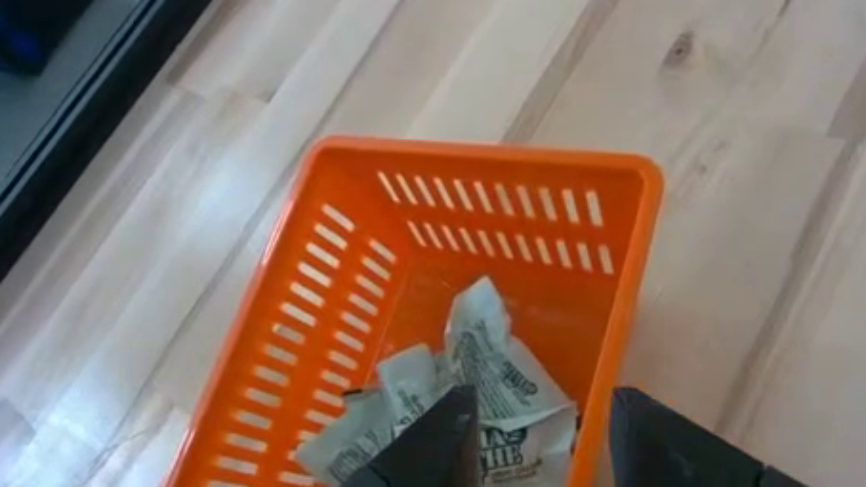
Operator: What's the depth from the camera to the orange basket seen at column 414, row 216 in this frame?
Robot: Roughly 8.3 in
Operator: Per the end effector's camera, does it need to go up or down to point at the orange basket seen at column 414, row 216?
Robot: Up
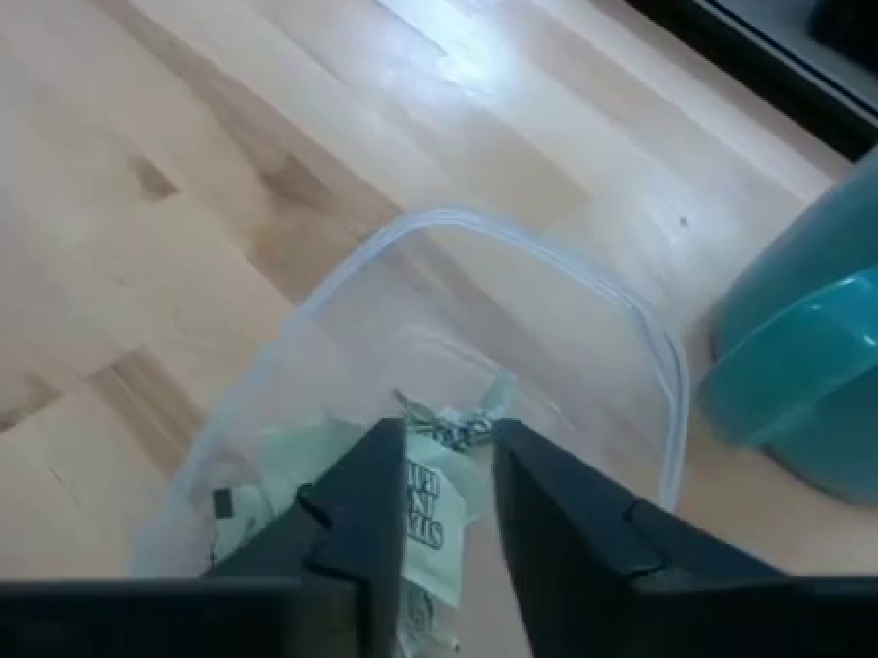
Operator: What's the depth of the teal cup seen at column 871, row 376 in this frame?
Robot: Roughly 6.5 in
